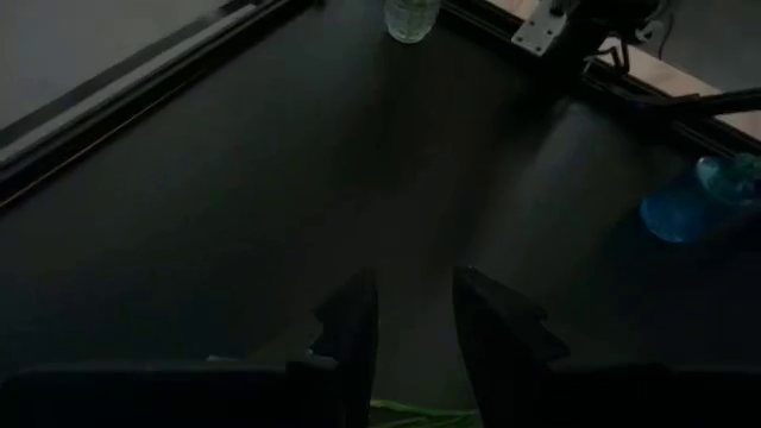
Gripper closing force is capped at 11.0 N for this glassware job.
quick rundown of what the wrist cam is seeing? It's a dim view over a dark, mostly empty surface with the black gripper fingers at the bottom. A clear textured glass object sits at the top edge and a translucent blue one is at the right. There's some dark hardware along the upper right border and a bit of something green near the fingertips at the bottom.
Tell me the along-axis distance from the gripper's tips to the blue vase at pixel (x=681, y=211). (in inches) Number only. 11.7
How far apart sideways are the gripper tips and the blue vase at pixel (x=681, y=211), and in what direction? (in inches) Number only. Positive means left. -12.4
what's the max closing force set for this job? The closing force is capped at 11.0 N.
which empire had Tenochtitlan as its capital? The Aztec Empire
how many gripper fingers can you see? Two gripper fingers are visible.
